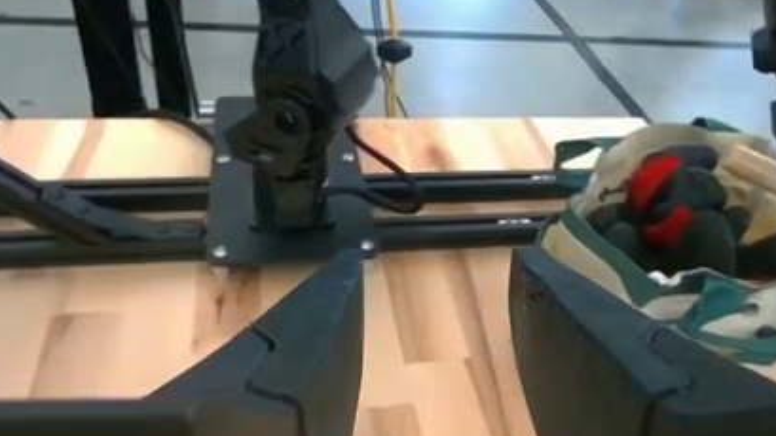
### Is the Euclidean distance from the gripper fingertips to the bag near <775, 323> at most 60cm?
yes

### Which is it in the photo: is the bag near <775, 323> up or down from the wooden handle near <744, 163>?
down

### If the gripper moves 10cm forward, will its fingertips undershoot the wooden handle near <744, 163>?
yes

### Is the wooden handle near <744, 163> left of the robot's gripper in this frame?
no

